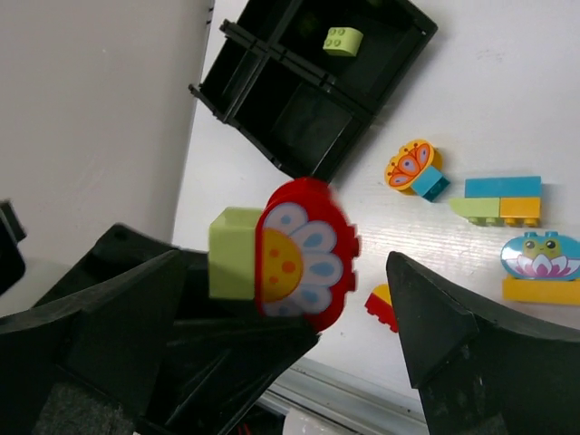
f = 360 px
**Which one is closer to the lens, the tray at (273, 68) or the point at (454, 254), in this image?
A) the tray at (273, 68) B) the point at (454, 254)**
B

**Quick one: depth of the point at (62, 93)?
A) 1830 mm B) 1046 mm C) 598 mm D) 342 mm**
C

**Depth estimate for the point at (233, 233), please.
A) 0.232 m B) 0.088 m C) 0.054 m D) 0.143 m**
D

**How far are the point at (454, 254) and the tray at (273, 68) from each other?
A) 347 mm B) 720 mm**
A

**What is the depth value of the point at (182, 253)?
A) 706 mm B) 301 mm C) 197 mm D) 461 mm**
C

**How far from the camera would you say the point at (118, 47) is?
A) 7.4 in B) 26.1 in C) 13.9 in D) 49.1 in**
B

